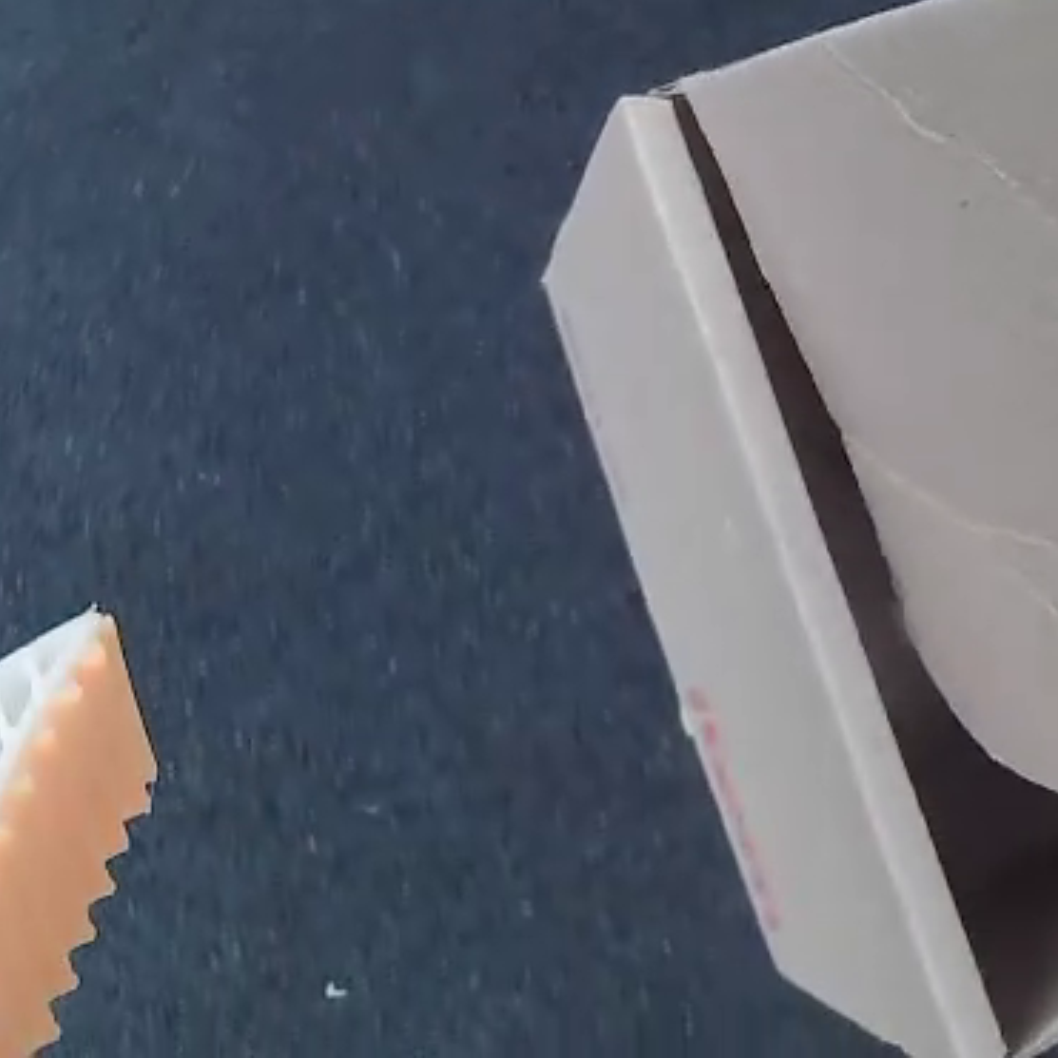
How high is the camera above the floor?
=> It's 25.9 cm up.
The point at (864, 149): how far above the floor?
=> Its height is 10.4 cm.
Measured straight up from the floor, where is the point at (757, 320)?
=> It's 9.0 cm up.
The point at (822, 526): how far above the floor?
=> Its height is 8.9 cm.
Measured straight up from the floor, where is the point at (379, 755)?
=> It's 0.0 cm up.
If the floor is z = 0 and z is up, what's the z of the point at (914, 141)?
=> It's 10.8 cm up.
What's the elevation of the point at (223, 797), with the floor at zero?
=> It's 0.0 cm up.
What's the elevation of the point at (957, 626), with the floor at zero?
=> Its height is 9.0 cm.
